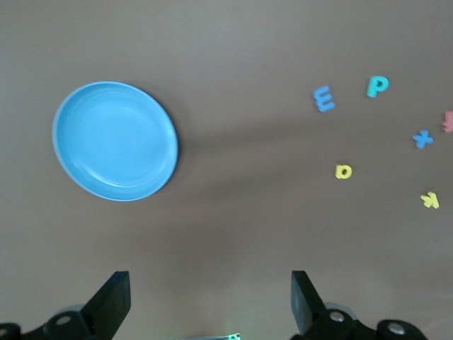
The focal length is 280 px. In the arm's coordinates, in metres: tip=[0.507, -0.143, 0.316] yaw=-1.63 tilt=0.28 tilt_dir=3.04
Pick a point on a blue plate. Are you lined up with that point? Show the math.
Blue plate: at (115, 140)
Going straight down, the gripper lands at: (223, 142)
Gap right in the image ≈ -0.182 m
Gap up in the image ≈ 0.008 m
Image right, in the arm's axes = (cos(yaw), sin(yaw)) = (cos(-1.63), sin(-1.63)) = (-0.059, -0.998)
Image up, in the arm's axes = (-sin(yaw), cos(yaw)) = (0.998, -0.059)
Move = gap right × image right + gap up × image up = -0.182 × (-0.059, -0.998) + 0.008 × (0.998, -0.059) = (0.019, 0.181) m
Goal = tip + move = (0.507, -0.143) + (0.019, 0.181) = (0.526, 0.038) m
Length of the move = √(0.019² + 0.181²) = 0.182 m
Lined up (within 0.02 m)? 0.182 ≥ 0.02, so no
